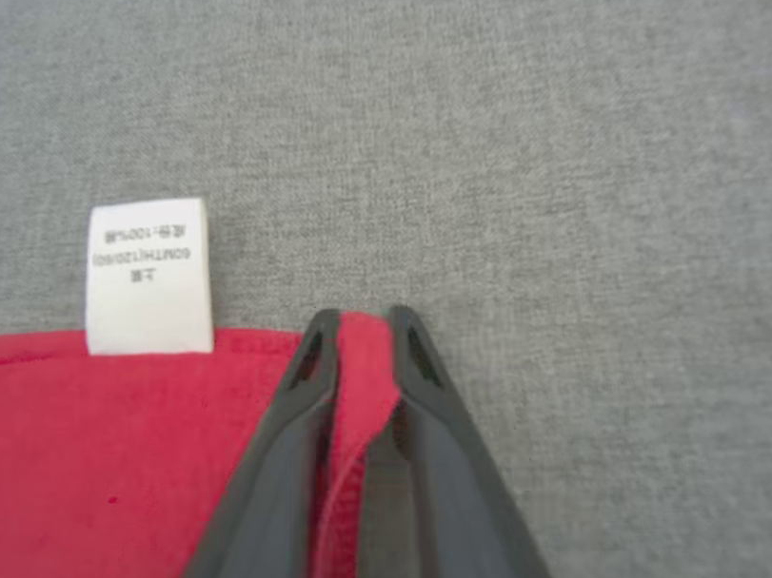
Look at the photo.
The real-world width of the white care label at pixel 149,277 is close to 2.7 cm.
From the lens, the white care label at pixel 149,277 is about 9.9 cm away.
